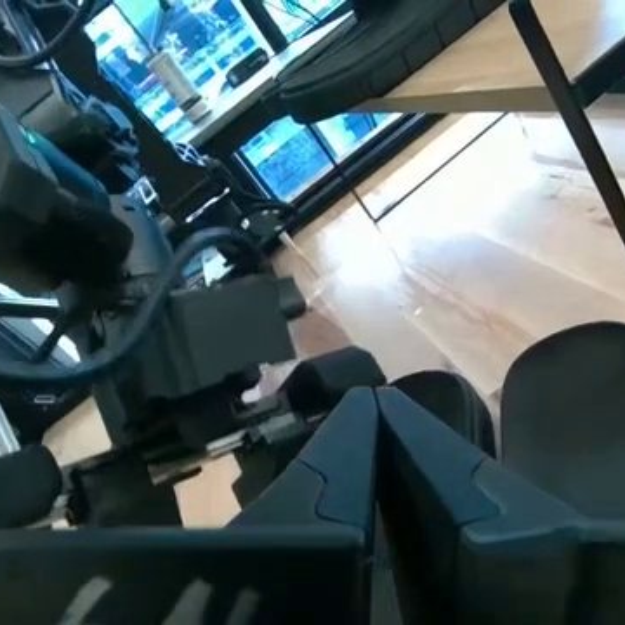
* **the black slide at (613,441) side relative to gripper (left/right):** right
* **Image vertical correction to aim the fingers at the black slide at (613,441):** down
